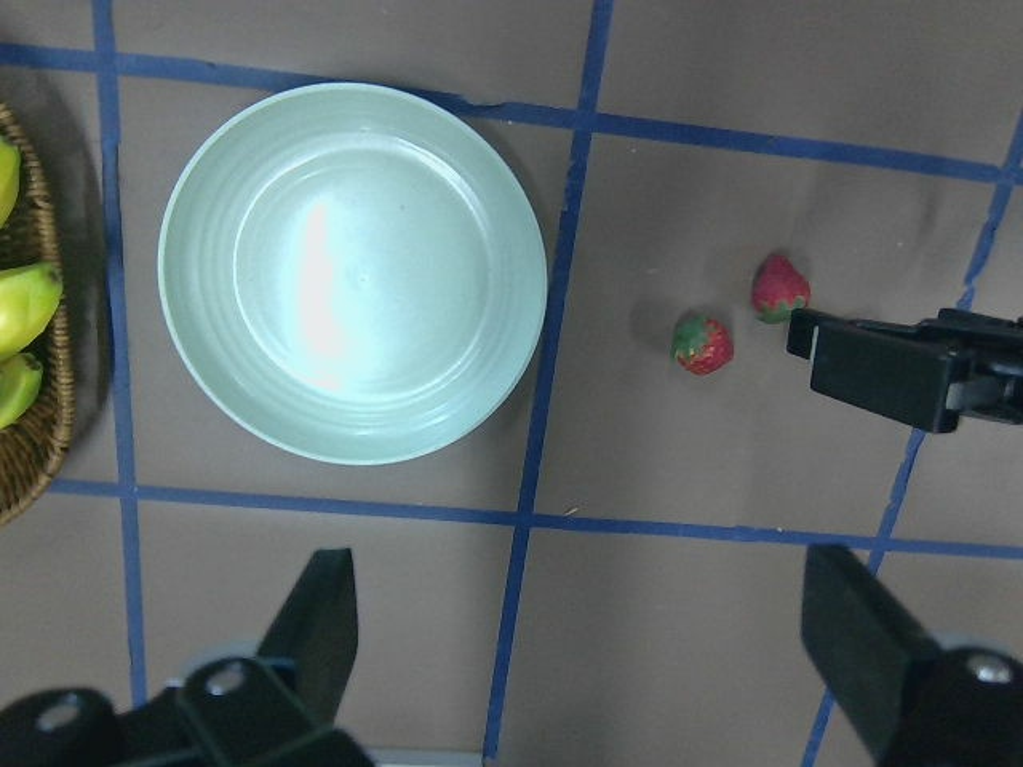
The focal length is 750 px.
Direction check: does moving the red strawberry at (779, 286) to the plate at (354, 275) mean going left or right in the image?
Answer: left
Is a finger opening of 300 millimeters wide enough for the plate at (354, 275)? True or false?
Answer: True
